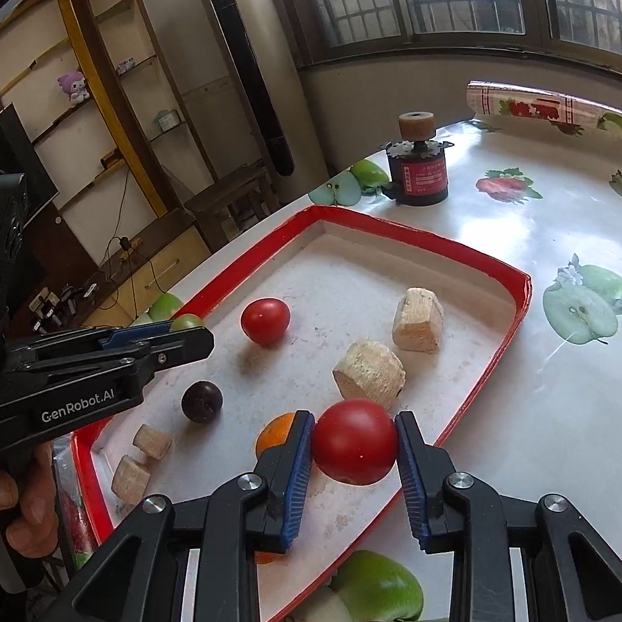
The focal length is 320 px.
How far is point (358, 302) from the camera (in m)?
0.23
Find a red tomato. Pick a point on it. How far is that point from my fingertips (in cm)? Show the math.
Where the fingertips would meet: pixel (354, 426), depth ≈ 12.9 cm
Red tomato: pixel (355, 442), depth ≈ 10.1 cm
Ahead = object depth − fingertip depth = 10.1 − 12.9 = -2.8 cm
Right of the fingertips ≈ 0.0 cm
Down from the fingertips ≈ -0.3 cm
Total distance = √(ahead² + right² + down²) = √((-2.8)² + 0.0² + (-0.3)²) = 2.8 cm
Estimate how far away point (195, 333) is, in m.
0.17
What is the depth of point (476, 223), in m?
0.26
